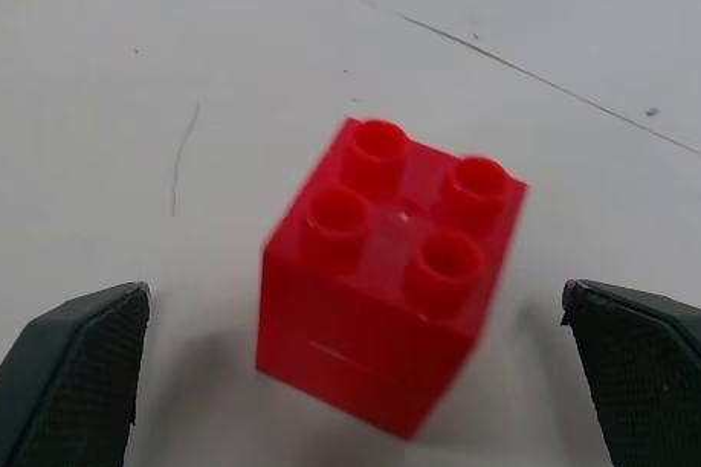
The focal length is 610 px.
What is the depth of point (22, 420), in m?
0.060
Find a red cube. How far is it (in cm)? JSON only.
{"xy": [391, 272], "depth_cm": 7.9}
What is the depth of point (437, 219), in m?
0.085
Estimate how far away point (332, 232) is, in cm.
7.6
